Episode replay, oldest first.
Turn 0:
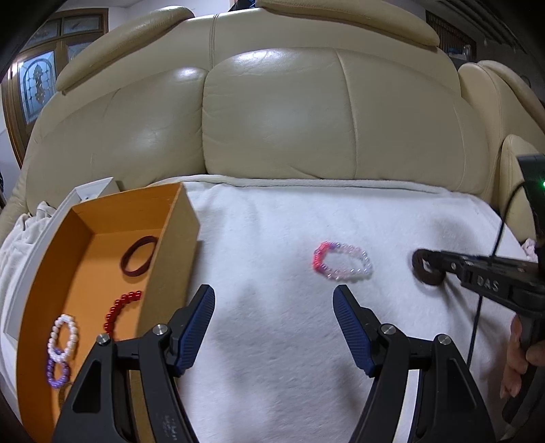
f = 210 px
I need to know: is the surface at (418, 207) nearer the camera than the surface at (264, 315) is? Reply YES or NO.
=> NO.
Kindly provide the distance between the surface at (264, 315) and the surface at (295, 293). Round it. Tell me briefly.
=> Looks like 3 cm.
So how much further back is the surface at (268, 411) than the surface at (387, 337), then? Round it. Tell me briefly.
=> It's 4 cm farther away.
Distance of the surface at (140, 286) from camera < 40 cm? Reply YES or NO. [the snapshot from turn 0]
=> YES.
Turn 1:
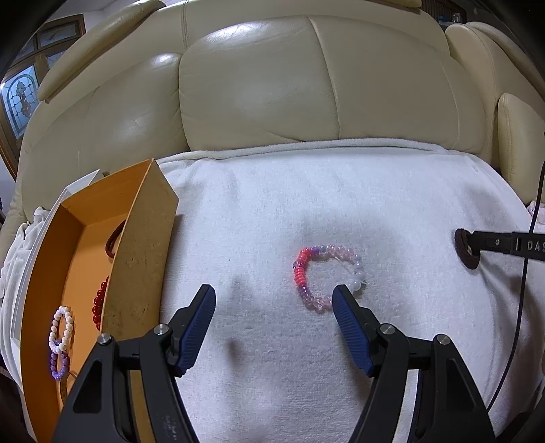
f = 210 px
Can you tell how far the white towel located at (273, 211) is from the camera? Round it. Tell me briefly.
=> Its depth is about 20 cm.
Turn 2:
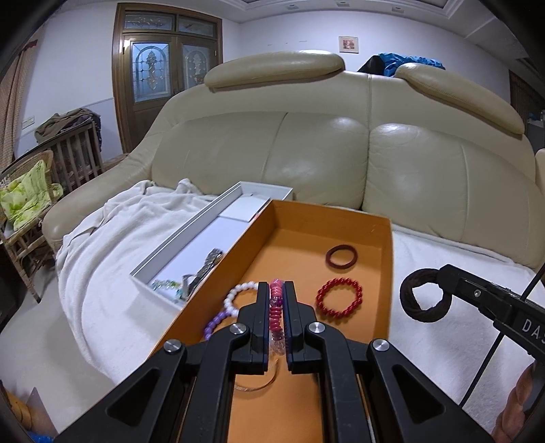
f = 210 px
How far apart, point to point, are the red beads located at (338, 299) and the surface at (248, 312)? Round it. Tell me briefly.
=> Just about 19 cm.
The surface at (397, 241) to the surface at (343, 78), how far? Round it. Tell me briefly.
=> Close to 52 cm.
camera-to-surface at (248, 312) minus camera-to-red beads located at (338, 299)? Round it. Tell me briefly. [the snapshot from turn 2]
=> I'd say -16 cm.
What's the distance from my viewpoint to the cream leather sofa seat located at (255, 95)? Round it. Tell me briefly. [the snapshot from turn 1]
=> Maybe 26 cm.
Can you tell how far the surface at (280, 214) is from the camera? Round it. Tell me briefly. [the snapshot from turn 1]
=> The surface at (280, 214) sits about 20 cm away.
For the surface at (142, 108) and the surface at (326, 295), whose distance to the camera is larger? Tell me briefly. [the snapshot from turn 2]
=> That's the surface at (142, 108).
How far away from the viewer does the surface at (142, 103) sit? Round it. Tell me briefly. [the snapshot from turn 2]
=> Estimated at 203 cm.
